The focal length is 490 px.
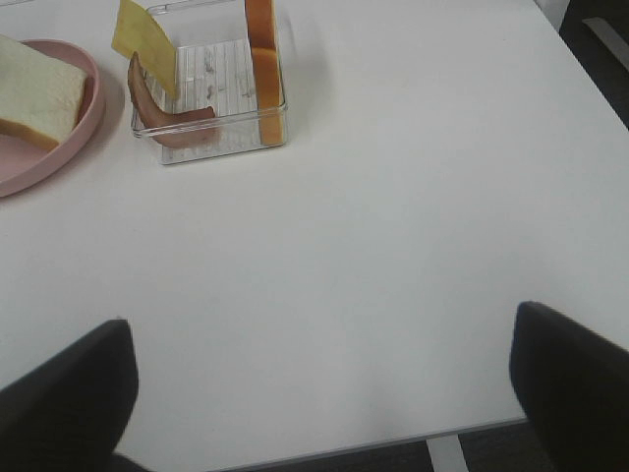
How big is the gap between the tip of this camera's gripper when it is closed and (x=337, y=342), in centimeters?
22.7

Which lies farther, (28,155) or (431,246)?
(28,155)

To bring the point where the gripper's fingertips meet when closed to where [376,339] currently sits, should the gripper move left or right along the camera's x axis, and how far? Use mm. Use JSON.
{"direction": "right", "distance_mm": 43}

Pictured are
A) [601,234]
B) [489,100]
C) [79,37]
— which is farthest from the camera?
[79,37]

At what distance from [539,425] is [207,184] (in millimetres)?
365

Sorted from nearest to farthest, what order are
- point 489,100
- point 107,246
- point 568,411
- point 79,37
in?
point 568,411
point 107,246
point 489,100
point 79,37

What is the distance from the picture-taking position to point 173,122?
0.456 meters

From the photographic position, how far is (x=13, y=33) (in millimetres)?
602

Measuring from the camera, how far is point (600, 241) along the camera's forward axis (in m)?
0.365

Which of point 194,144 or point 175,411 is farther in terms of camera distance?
point 194,144

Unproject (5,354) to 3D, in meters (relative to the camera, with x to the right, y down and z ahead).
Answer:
(-0.225, 0.099, 0.361)

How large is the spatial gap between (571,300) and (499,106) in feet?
0.636

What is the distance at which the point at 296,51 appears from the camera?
0.529 m

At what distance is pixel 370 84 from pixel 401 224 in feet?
0.558

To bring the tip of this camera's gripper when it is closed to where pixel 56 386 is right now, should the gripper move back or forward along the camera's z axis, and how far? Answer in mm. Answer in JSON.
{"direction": "back", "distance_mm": 33}

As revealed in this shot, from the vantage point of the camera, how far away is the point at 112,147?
473mm

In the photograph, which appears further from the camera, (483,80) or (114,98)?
(114,98)

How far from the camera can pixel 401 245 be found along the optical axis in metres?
0.380

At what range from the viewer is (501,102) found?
456 millimetres

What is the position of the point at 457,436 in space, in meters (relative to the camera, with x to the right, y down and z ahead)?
(0.088, 0.135, 0.307)

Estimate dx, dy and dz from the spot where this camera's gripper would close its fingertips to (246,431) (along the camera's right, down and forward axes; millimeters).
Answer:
(-44, 104, 194)

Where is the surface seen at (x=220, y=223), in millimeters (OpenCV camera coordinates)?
(-78, 5, 409)

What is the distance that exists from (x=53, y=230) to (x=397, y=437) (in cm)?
32.3

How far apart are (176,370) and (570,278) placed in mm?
283

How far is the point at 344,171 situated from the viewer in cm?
42.7

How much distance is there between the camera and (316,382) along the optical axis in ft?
1.071

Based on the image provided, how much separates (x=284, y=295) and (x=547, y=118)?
0.922 feet
